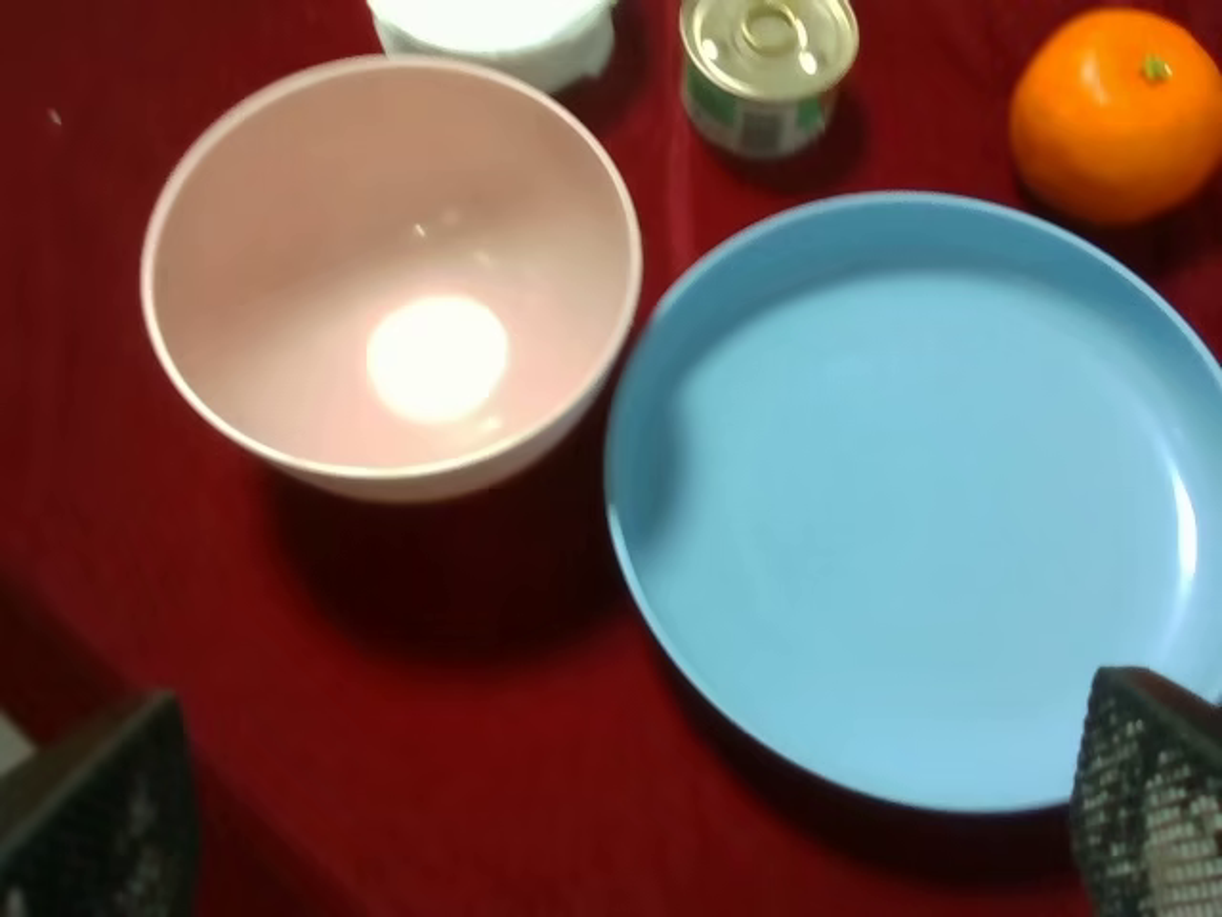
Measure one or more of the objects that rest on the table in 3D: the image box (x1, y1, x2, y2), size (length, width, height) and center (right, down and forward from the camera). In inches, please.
- pink bowl: [141, 57, 642, 501], [5.7, 5.6, 2.9], [-2.5, -1.9, 15.2] in

